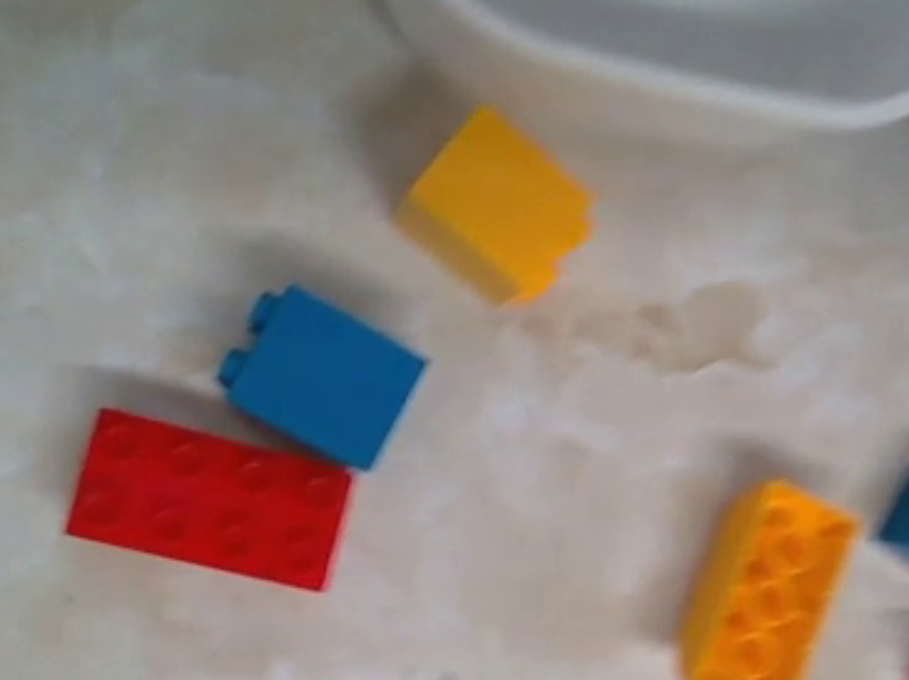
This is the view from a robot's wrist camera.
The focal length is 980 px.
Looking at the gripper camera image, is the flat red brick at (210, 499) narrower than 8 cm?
Yes
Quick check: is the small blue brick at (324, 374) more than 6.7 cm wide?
No
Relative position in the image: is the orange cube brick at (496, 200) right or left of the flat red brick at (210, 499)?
Right
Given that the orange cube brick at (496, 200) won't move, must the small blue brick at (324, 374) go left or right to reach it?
Right
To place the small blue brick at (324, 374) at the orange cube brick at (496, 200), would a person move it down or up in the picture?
Up
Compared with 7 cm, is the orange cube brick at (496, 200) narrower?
Yes
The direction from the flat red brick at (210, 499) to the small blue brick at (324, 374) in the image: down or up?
Up
